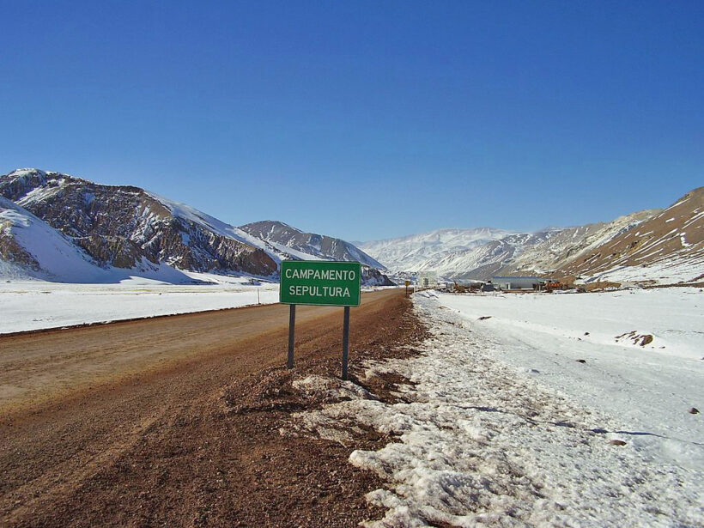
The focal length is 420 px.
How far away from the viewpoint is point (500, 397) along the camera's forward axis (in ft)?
28.4

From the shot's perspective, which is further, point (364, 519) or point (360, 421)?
point (360, 421)

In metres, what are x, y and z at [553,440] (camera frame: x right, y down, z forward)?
(3.02, 2.64, 6.25)

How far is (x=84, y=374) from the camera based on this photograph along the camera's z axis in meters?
9.16

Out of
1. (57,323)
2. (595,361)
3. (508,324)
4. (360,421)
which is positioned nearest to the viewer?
(360,421)

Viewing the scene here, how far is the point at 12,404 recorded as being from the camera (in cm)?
688

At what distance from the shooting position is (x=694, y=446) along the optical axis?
6539 millimetres

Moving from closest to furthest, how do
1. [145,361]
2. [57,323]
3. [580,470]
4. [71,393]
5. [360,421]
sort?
[580,470] → [360,421] → [71,393] → [145,361] → [57,323]

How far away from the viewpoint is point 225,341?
1495 centimetres

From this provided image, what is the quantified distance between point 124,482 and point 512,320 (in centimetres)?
2960

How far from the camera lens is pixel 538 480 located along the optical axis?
476 cm

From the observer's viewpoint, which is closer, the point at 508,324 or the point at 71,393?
the point at 71,393

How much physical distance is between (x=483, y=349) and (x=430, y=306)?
99.0 feet

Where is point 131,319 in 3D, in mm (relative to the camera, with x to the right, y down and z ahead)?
(-11814, 2994, 22391)

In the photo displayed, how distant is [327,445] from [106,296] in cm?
5123

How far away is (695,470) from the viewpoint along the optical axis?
221 inches

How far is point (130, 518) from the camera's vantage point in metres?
3.59

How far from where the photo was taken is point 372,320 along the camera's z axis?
25.4 meters

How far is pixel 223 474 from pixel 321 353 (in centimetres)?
786

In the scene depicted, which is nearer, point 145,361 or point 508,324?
point 145,361

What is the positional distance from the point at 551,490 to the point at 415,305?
42509 millimetres

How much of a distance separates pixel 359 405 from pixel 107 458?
3.74 metres

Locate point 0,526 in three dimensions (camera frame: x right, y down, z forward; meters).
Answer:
(-2.91, 2.17, 3.45)
